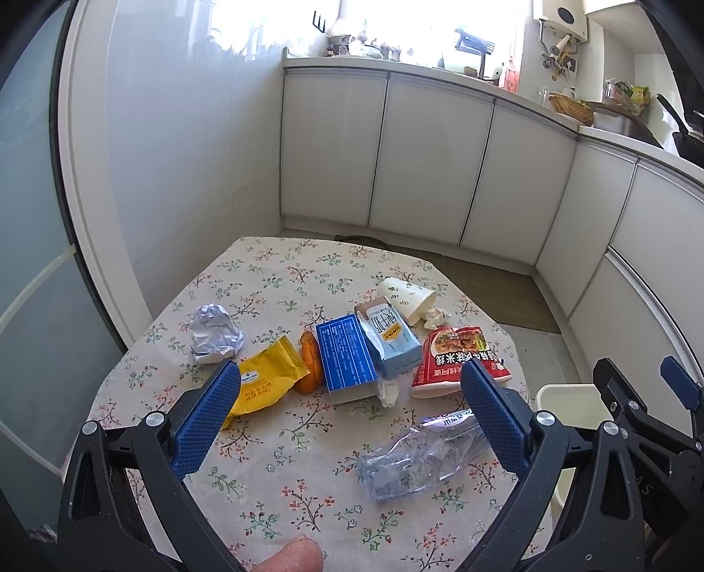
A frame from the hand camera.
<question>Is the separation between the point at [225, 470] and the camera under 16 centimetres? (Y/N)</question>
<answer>N</answer>
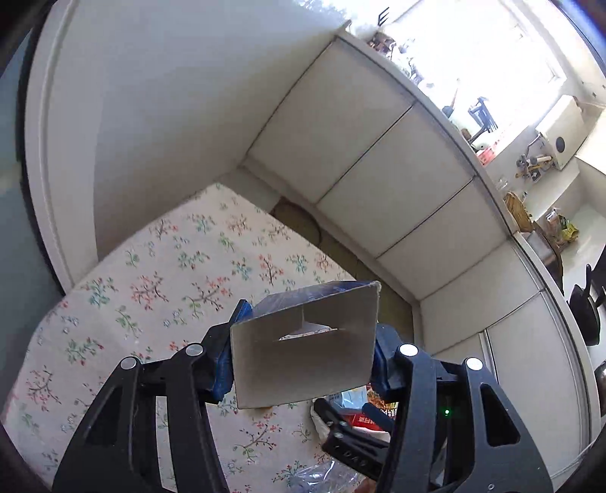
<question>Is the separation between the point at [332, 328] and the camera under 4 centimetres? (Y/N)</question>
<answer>N</answer>
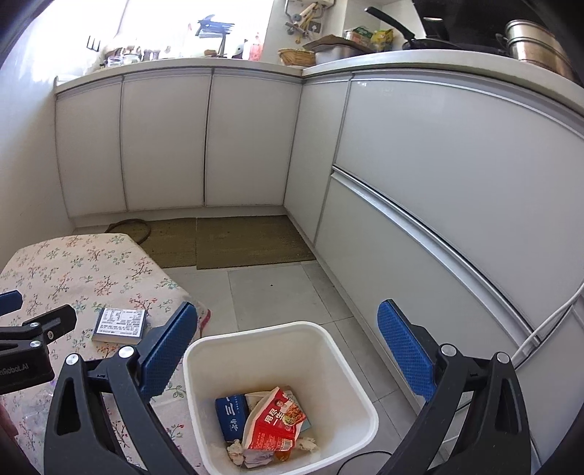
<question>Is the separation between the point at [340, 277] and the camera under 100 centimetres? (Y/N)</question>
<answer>Y</answer>
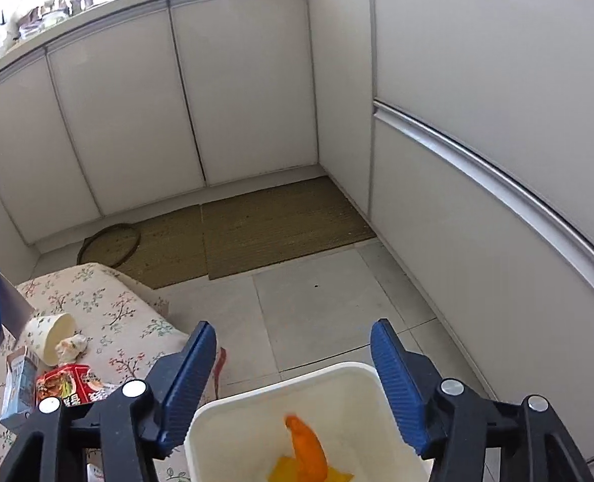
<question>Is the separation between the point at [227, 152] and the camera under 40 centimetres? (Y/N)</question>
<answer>N</answer>
